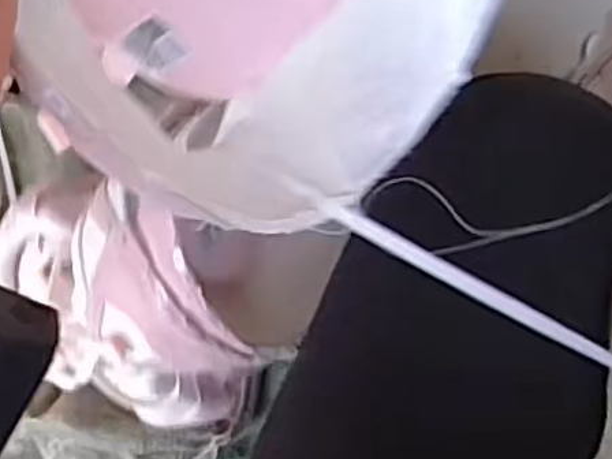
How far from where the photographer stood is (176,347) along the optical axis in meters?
0.464

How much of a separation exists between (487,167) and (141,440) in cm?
44.5

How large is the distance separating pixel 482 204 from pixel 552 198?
1.35 inches

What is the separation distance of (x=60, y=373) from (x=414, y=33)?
15.30 inches

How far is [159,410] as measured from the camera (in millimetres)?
627

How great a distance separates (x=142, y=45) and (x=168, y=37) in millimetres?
11

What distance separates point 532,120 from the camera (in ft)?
1.266

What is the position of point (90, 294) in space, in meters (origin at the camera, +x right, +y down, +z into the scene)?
(-0.116, 0.034, 0.456)

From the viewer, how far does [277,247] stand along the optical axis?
54.3cm

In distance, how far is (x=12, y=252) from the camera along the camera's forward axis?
0.545m

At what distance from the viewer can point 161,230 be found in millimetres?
436

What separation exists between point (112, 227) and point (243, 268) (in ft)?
0.359

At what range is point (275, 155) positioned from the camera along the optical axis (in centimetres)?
34.0

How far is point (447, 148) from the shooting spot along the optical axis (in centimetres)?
41.1

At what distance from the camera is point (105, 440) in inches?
28.55

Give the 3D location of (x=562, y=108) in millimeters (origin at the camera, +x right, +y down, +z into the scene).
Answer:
(114, -54, 376)

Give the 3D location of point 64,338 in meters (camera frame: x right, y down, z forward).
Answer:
(-0.159, 0.071, 0.560)

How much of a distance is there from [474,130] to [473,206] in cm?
3.7
